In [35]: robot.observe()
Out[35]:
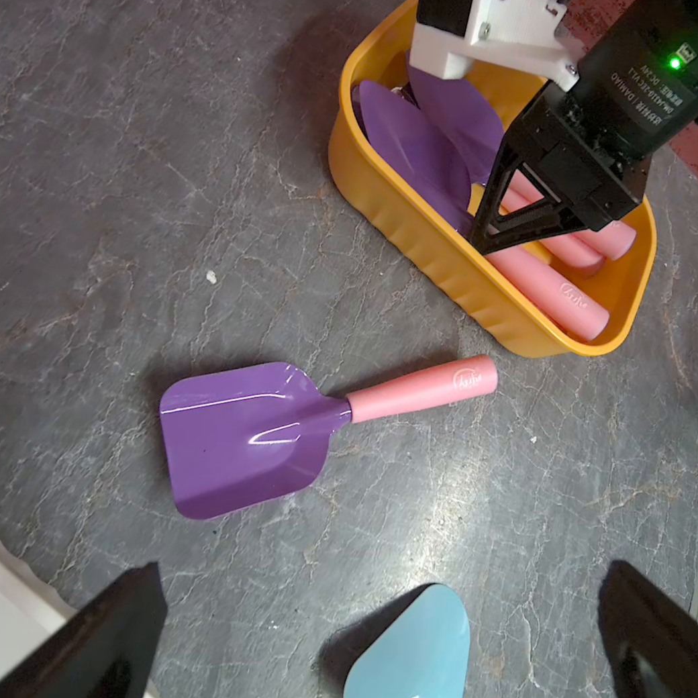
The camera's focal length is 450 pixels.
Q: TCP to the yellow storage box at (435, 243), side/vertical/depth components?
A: 3.7 cm right, 0.5 cm up, 21.4 cm forward.
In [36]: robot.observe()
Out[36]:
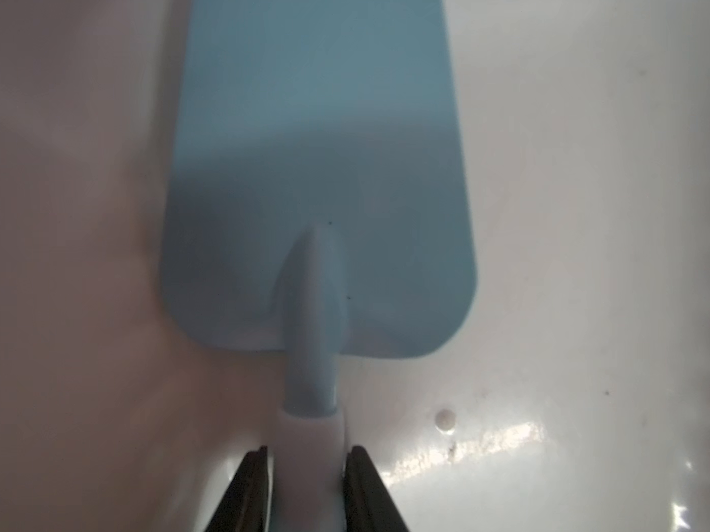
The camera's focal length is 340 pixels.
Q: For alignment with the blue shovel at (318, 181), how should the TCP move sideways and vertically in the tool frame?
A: 0.3 cm right, 6.7 cm up.
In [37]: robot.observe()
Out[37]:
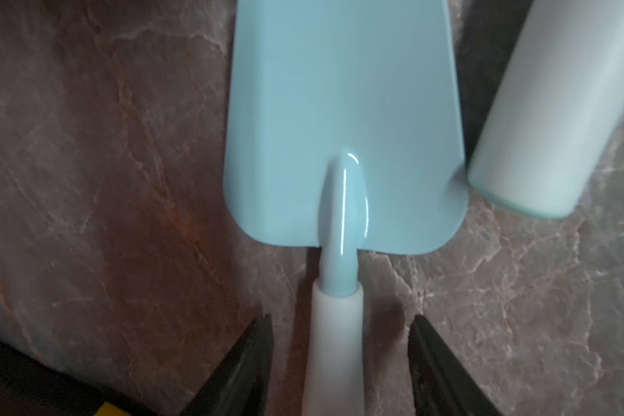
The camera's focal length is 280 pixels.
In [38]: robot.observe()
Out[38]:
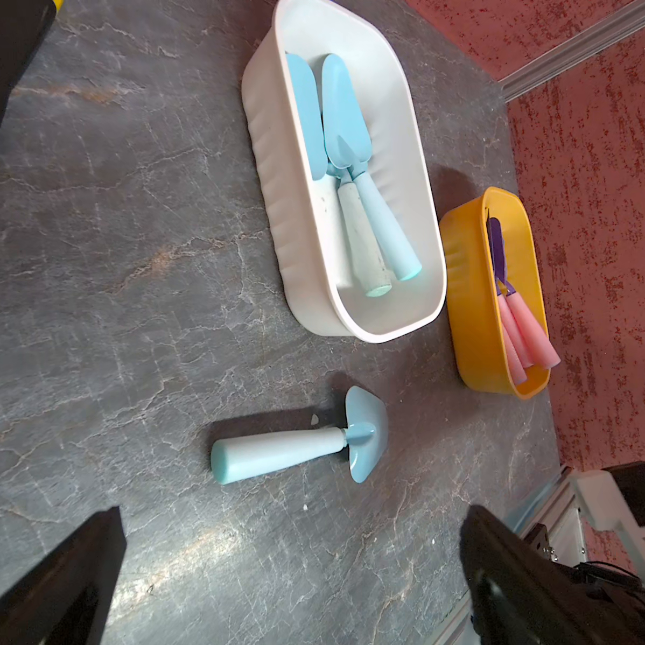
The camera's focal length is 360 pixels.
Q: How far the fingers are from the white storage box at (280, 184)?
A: About 22.3 cm.
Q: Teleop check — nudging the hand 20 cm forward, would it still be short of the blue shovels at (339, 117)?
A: Yes.
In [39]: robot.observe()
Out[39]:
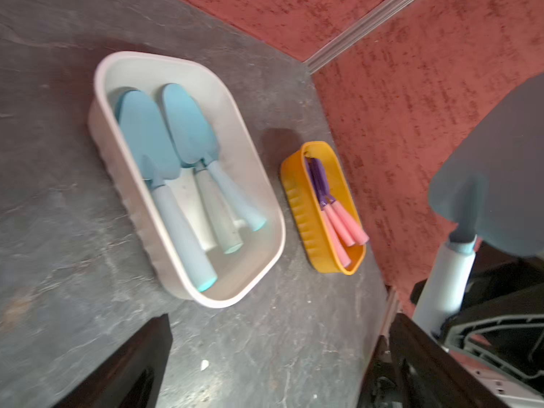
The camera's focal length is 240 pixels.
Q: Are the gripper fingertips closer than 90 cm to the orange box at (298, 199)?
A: Yes.
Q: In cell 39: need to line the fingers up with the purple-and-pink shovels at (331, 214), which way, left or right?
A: Right.
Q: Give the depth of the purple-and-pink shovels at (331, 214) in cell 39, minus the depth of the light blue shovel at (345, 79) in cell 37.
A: 44.6 cm.
